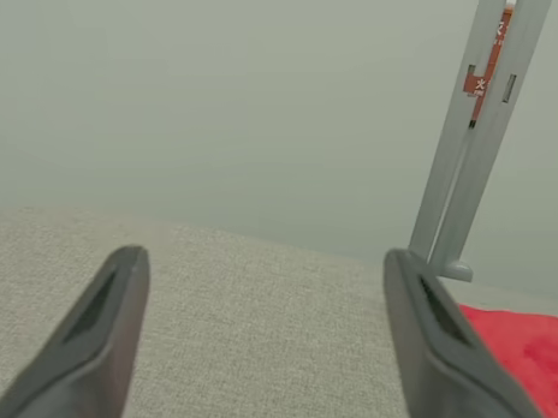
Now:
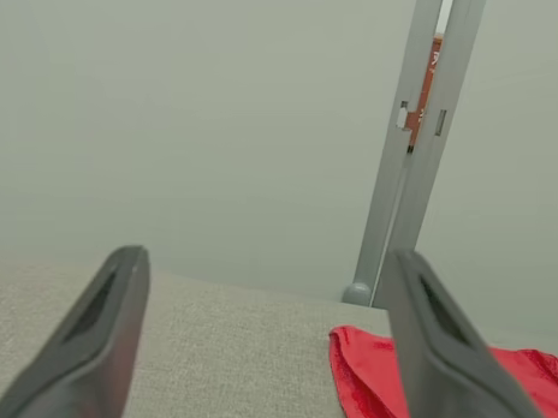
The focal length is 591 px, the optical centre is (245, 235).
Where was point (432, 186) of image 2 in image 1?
[496, 156]
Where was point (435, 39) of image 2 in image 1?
[506, 9]
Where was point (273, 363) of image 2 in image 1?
[336, 323]
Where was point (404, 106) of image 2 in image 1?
[471, 70]
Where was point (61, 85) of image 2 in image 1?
[121, 41]
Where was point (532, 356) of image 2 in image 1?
out of view
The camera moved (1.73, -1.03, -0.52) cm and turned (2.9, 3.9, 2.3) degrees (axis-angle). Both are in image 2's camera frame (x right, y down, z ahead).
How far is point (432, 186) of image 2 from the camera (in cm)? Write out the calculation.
Match in image 1: (496, 156)
Lens distortion: small
With the camera's turn undone = (496, 156) rotated by (-2.9, -3.9, -2.3) degrees = (446, 179)
Disparity in x = 446 − 432 = 14 px
Pixels from centre = 446 − 245 = 201 px
Depth = (focal length × move right − pixels from centre × move ahead) / disparity = (591 × 1.73 − 201 × (-0.52)) / 14 = (1022.43 − (-104.52)) / 14 = 1126.95 / 14 = 80.5 cm
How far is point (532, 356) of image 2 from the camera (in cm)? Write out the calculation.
Match in image 1: out of view, so can't triangulate
Estimated depth ≈ 43.8 cm
